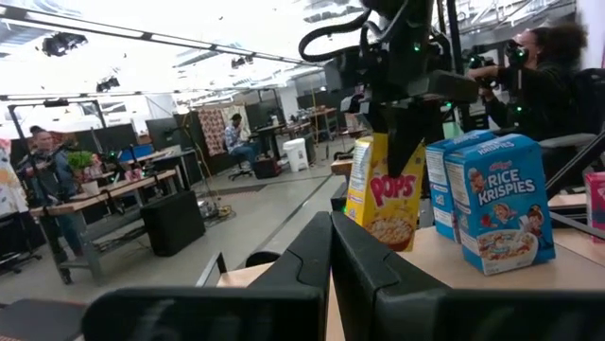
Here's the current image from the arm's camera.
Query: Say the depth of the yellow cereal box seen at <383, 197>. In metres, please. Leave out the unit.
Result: 0.332
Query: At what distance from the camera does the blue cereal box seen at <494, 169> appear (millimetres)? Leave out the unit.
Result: 290
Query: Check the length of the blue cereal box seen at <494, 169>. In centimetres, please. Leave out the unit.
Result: 12.8
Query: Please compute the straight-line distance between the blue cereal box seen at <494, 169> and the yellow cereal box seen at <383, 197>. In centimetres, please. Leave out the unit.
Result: 10.9
